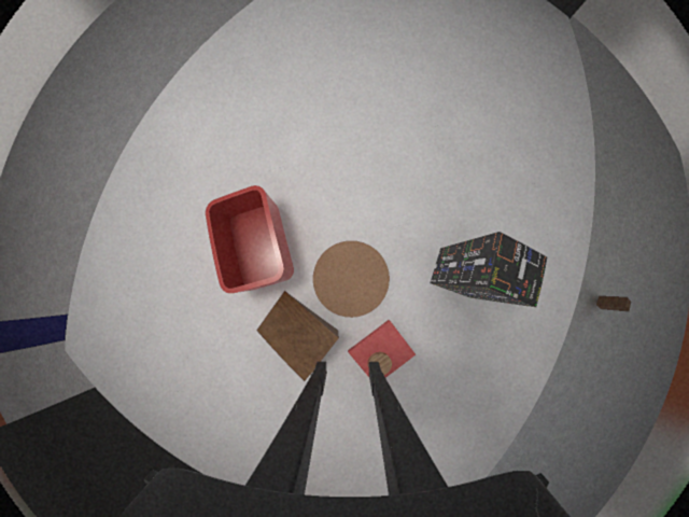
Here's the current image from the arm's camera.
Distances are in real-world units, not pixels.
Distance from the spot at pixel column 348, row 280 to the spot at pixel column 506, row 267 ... 17 centimetres
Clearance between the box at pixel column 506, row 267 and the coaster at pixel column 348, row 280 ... 5 centimetres
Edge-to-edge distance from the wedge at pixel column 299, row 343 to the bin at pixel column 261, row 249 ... 1 centimetre
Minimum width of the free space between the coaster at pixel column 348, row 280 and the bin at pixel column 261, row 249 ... 2 centimetres
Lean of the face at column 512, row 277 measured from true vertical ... 90°
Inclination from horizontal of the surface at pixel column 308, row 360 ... 27°
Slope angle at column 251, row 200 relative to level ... 90°
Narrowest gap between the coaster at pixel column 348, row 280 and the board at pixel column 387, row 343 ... 2 centimetres
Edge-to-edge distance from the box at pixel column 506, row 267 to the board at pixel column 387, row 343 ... 7 centimetres
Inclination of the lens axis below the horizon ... 86°
